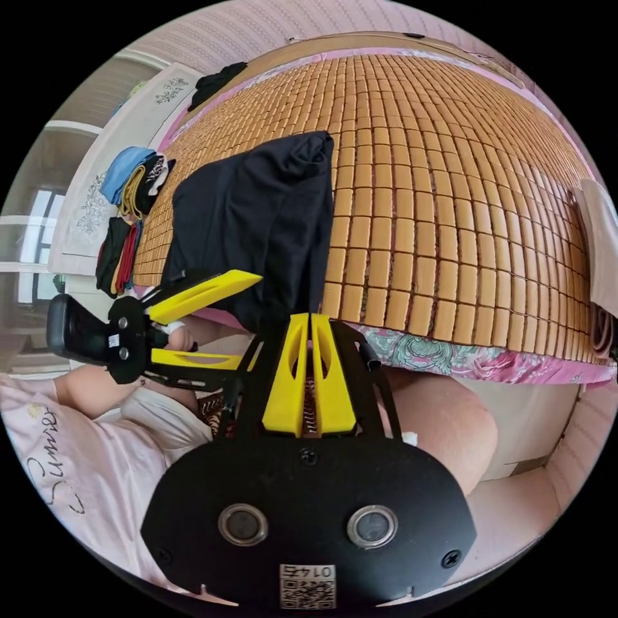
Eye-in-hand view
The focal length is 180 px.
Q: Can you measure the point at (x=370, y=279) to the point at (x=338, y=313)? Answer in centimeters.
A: Around 4.7 centimeters, point to point.
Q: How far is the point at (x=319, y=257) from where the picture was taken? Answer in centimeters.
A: Estimated at 18.6 centimeters.
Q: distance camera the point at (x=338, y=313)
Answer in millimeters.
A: About 182 millimeters from the camera.
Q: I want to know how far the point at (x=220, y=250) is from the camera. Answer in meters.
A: Close to 0.256 meters.
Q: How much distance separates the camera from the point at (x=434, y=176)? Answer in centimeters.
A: That's 13.6 centimeters.
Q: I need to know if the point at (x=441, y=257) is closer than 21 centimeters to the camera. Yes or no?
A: yes
